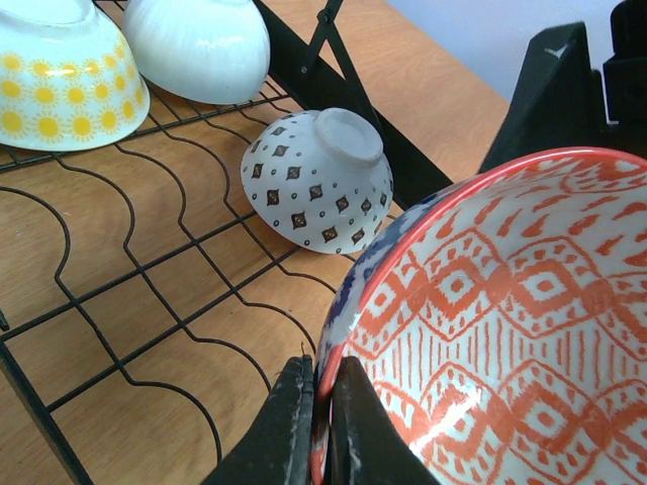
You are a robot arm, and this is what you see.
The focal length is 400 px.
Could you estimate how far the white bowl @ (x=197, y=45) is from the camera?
269 millimeters
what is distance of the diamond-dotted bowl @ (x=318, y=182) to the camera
245 millimeters
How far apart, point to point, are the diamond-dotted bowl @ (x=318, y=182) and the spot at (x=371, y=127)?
63 millimeters
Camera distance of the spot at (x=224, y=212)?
283 millimeters
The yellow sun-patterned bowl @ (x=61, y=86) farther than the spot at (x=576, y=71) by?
74 millimeters
